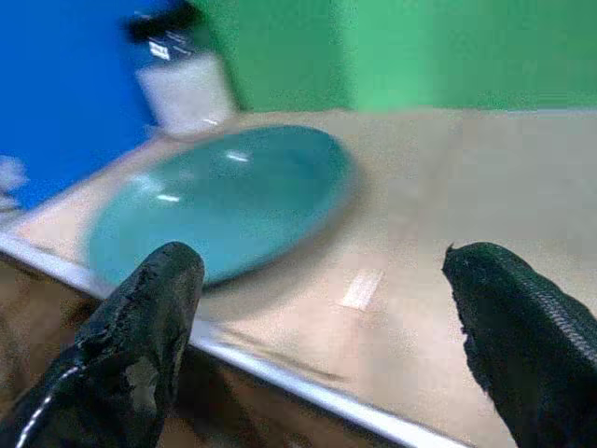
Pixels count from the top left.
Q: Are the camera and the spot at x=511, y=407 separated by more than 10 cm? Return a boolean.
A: false
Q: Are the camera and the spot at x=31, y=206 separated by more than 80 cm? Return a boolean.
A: false
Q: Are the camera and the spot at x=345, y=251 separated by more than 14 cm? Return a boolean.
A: true
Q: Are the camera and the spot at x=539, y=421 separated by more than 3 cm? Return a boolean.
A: true
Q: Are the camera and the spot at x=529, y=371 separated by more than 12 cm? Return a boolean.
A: false
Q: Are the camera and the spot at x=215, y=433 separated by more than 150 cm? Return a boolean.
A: false
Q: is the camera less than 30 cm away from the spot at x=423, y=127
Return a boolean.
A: false
